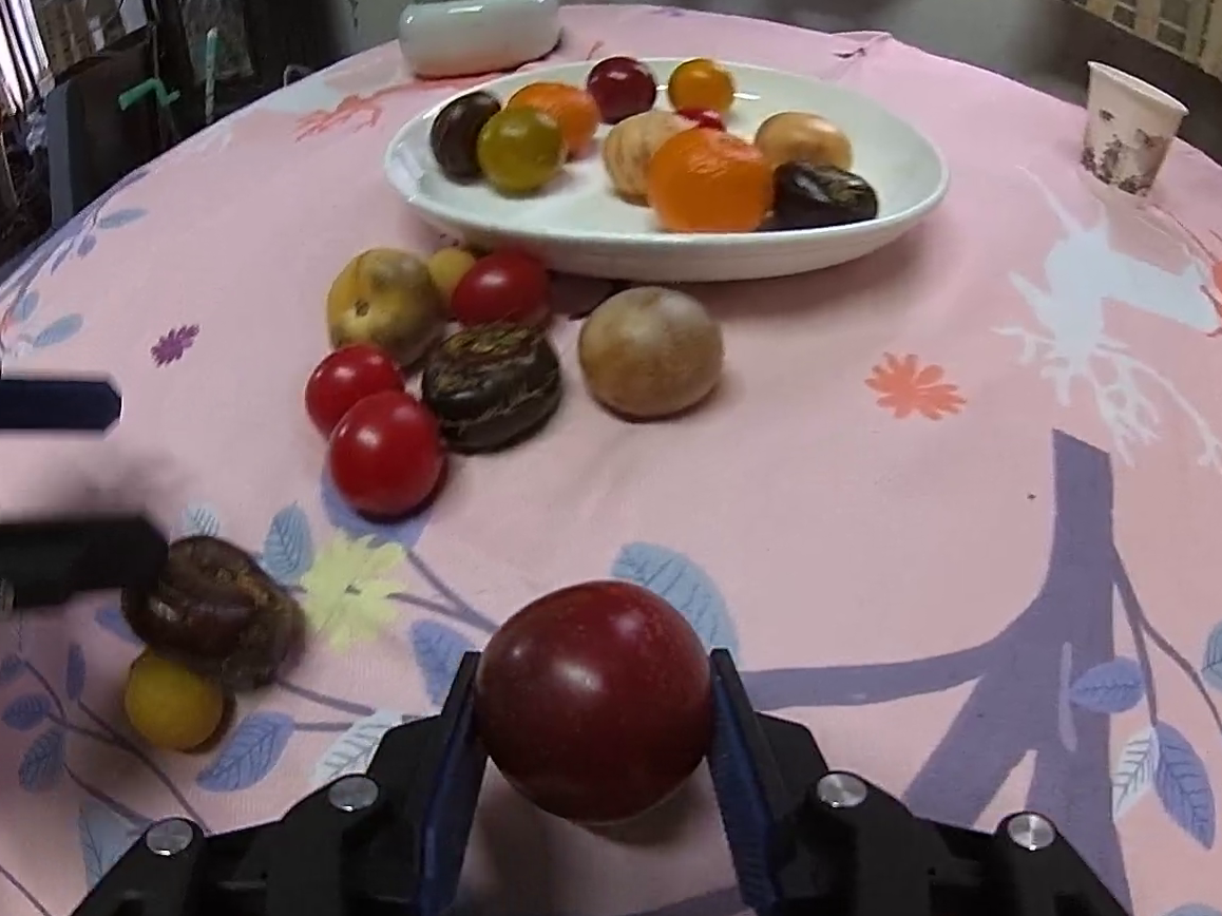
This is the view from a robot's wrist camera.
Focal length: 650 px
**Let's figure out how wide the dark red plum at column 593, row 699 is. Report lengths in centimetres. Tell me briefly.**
3.9 cm or so.

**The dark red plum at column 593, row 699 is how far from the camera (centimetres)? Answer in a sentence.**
The dark red plum at column 593, row 699 sits about 9.4 cm away.

